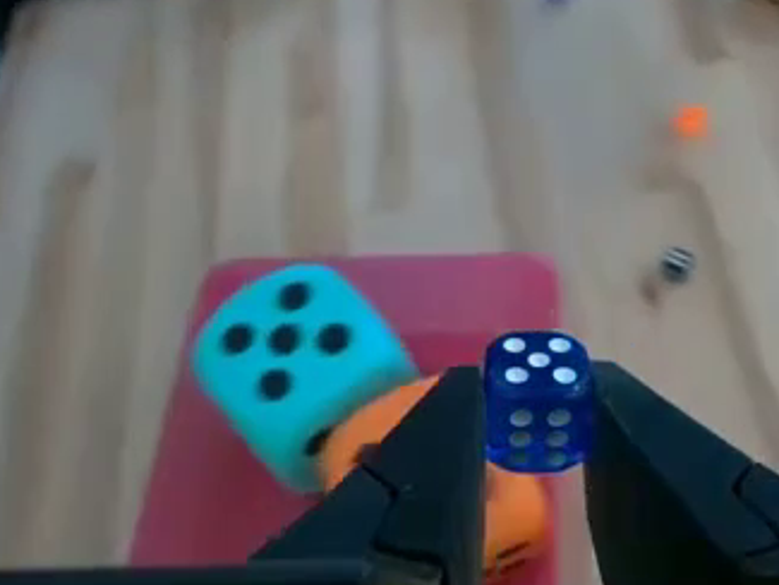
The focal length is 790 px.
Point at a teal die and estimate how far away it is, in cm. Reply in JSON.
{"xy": [298, 356], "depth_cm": 35.4}
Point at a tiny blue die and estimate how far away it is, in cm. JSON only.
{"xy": [538, 372], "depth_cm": 10.1}
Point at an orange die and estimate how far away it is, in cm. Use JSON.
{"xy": [516, 495], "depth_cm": 31.7}
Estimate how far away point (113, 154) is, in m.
0.55
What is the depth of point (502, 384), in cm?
10.1
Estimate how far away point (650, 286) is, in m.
0.45
